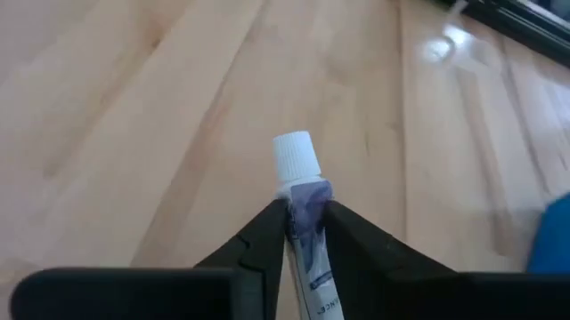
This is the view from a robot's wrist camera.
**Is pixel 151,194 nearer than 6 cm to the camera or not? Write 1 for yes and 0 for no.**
0

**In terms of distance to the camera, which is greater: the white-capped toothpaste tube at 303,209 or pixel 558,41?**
pixel 558,41

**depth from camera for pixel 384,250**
6.7 cm

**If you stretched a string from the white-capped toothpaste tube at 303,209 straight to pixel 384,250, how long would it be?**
3.6 cm

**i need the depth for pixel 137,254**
12.0 cm

